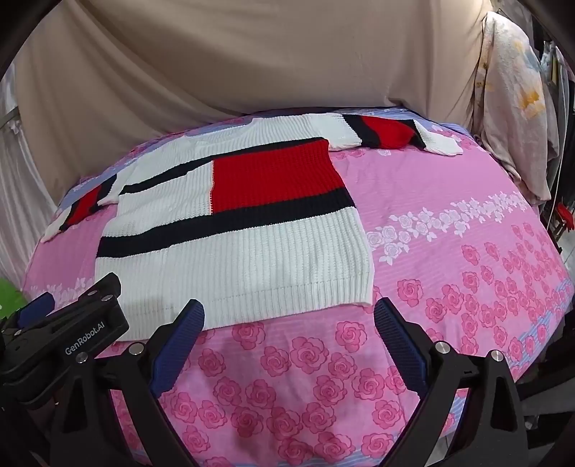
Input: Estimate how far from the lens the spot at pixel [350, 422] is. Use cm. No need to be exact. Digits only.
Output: 18
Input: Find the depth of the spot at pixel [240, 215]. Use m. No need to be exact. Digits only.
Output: 0.36
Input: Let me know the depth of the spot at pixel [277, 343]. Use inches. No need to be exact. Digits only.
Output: 10
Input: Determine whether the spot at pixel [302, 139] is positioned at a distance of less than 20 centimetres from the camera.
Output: No.
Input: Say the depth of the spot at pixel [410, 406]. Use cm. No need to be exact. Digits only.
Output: 18
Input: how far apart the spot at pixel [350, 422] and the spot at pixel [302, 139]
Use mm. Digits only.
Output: 551
